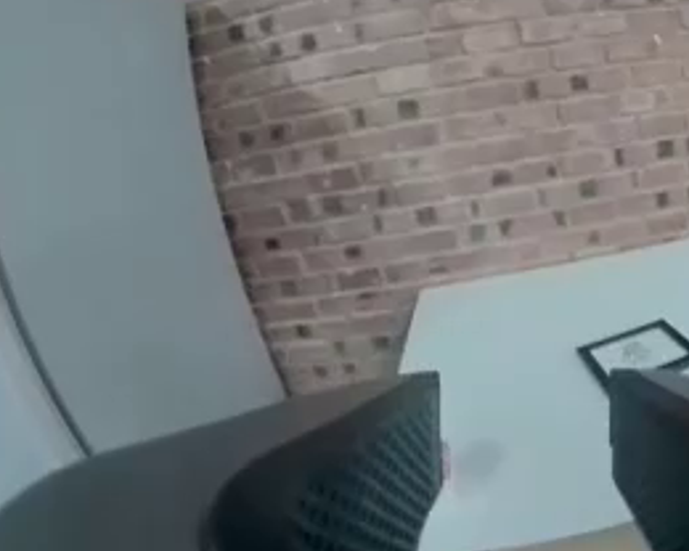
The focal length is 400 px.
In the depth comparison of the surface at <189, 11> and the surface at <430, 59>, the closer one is the surface at <430, 59>.
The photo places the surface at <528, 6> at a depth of 59.9 centimetres.
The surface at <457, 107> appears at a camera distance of 72.9 centimetres.
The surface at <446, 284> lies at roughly 89.3 centimetres from the camera.
